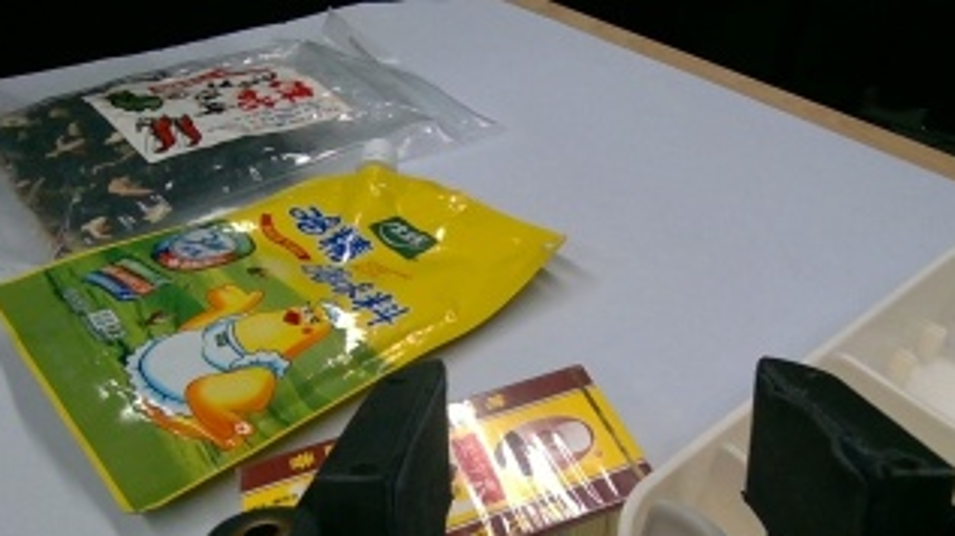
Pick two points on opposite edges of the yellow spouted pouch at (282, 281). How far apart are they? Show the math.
Real size ≈ 19.8 cm
Edge pixels: (58, 406), (448, 190)
Size in the image = sqrt((448 - 58)^2 + (406 - 190)^2) = 446 px
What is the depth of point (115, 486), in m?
0.210
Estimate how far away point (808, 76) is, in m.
1.593
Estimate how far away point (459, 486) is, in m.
0.201
